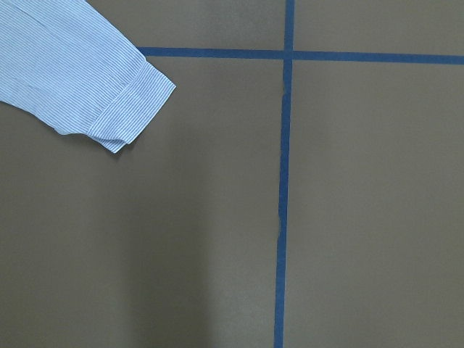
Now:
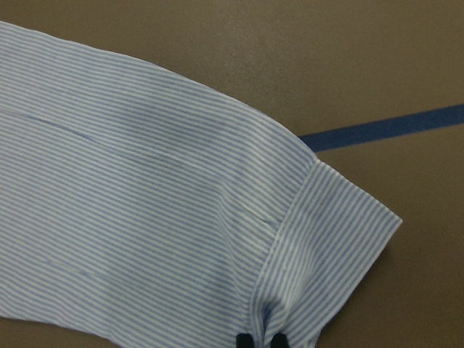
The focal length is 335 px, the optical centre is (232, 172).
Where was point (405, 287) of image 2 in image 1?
[179, 120]
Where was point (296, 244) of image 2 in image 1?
[137, 92]
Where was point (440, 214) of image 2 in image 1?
[203, 95]
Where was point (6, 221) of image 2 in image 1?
[9, 56]
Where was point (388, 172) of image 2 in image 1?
[187, 72]
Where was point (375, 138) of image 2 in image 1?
[186, 56]
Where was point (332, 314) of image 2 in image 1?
[145, 122]
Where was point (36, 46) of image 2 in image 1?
out of view
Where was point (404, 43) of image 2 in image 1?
[213, 14]
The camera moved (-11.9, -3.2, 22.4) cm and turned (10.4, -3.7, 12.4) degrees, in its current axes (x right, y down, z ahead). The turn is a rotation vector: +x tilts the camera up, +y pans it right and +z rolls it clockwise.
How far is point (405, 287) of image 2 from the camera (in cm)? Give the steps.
In image 1: (179, 120)
Lens distortion: small
Corrected for the turn = (179, 120) rotated by (-10.4, 3.7, -12.4) degrees = (198, 191)
Shift in x = 198 − 405 = -207 px
Pixels from centre = 198 − 232 = -34 px
Depth = (focal length × move right − pixels from centre × move ahead) / shift = (335 × (-11.9) − (-34) × 22.4) / (-207) = (-3986.5 − (-761.6)) / (-207) = -3224.9 / (-207) = 15.6 cm
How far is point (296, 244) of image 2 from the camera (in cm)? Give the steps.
In image 1: (137, 92)
Lens distortion: small
Corrected for the turn = (137, 92) rotated by (-10.4, 3.7, -12.4) degrees = (154, 174)
Shift in x = 154 − 296 = -142 px
Pixels from centre = 154 − 232 = -78 px
Depth = (focal length × move right − pixels from centre × move ahead) / shift = (335 × (-11.9) − (-78) × 22.4) / (-142) = (-3986.5 − (-1747.2)) / (-142) = -2239.3 / (-142) = 15.8 cm
